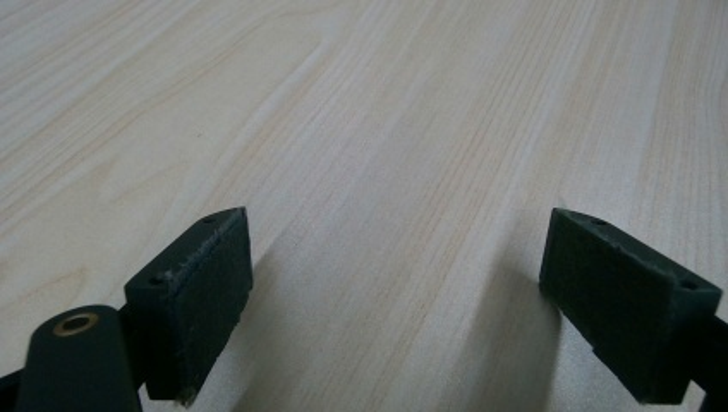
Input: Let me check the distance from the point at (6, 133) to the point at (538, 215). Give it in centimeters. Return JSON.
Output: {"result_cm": 17.9}
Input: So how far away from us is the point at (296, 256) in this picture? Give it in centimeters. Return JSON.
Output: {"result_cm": 10.7}
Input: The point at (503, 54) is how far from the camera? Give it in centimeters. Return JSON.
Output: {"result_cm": 14.7}
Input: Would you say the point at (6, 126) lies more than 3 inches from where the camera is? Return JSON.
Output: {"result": true}
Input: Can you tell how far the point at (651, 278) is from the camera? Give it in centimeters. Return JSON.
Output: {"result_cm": 6.2}
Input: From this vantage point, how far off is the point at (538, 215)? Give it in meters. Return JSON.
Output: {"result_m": 0.113}
